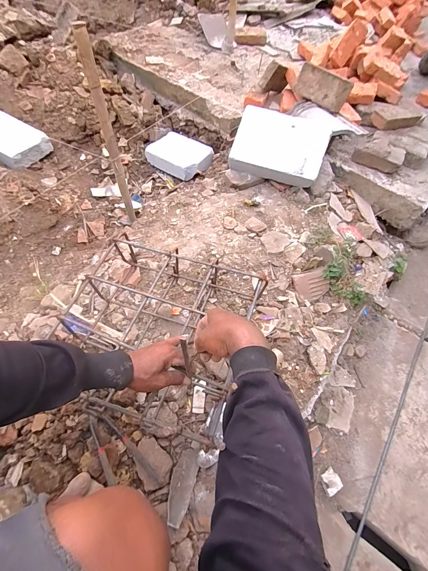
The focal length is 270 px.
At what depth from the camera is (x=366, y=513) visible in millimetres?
671

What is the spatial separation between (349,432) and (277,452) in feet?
2.198

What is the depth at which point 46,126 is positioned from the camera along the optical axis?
52.58 inches

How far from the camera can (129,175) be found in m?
1.358

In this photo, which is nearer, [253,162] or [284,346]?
[284,346]

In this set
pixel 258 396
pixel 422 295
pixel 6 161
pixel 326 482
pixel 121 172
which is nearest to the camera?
pixel 258 396

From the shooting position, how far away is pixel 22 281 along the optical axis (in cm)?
103.9

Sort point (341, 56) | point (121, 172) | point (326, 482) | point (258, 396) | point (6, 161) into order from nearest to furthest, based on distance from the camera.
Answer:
point (258, 396) < point (326, 482) < point (121, 172) < point (6, 161) < point (341, 56)

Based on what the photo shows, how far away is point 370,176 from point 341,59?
723mm

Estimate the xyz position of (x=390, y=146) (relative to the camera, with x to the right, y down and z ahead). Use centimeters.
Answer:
(70.8, -55.5, 109.2)

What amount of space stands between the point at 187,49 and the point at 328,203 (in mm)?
1309

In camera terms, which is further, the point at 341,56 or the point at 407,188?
the point at 341,56

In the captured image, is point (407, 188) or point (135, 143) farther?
point (135, 143)

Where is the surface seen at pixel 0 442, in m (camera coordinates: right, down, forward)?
(-0.444, 0.326, 0.555)

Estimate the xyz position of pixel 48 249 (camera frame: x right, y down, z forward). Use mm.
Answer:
(-671, -146, 1100)

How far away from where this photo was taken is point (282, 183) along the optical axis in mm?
1024

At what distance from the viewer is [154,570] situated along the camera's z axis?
18.7cm

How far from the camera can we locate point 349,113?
3.898 ft

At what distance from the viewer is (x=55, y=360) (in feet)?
1.144

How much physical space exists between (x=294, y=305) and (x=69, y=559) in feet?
2.367

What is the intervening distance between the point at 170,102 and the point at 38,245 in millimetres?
973

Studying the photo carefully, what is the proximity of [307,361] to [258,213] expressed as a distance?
0.508 meters

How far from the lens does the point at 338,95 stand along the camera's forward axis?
3.546 ft
